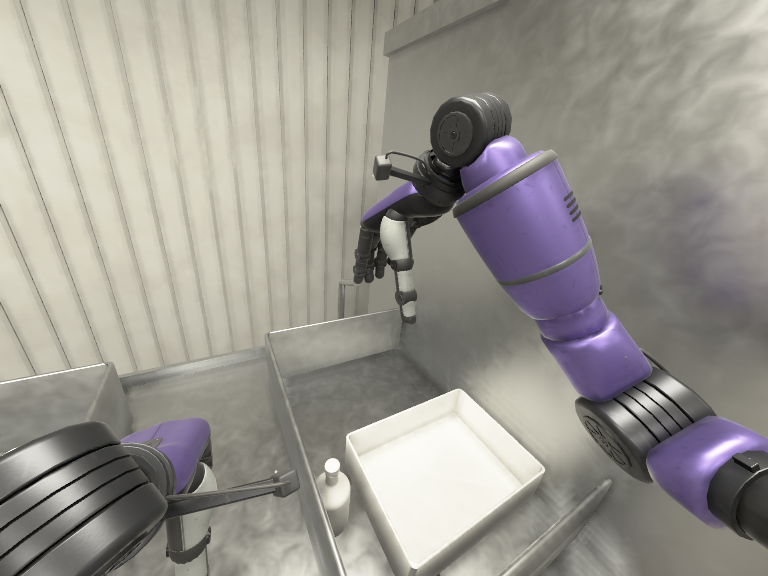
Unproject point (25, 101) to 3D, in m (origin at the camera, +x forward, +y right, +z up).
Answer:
(1.482, -1.852, 0.963)

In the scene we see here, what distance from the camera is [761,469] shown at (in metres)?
0.265

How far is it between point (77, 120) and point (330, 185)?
1.498 meters

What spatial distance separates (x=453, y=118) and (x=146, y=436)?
21.35 inches

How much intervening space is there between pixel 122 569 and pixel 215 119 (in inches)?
86.31

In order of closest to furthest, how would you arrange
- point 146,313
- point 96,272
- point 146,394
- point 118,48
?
point 146,394, point 118,48, point 96,272, point 146,313

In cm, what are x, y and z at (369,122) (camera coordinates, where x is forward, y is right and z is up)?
(235.2, -11.9, 135.7)

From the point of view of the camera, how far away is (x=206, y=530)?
0.340m

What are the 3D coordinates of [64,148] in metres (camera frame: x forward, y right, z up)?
(1.603, -1.785, 0.779)

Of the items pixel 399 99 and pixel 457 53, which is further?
pixel 399 99

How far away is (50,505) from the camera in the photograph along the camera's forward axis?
6.08 inches

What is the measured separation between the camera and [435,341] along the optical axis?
123.6 centimetres

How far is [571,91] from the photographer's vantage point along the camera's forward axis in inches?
26.39

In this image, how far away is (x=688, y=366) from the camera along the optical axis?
0.555 metres

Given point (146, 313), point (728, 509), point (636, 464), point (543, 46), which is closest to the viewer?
point (728, 509)

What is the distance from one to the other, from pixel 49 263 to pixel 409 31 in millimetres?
2408

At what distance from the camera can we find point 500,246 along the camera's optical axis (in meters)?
0.366

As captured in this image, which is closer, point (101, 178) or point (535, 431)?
point (535, 431)

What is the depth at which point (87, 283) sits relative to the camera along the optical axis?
189.4 cm

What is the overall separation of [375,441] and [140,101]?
2249 millimetres

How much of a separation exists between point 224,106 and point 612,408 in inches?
95.27

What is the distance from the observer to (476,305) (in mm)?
1008
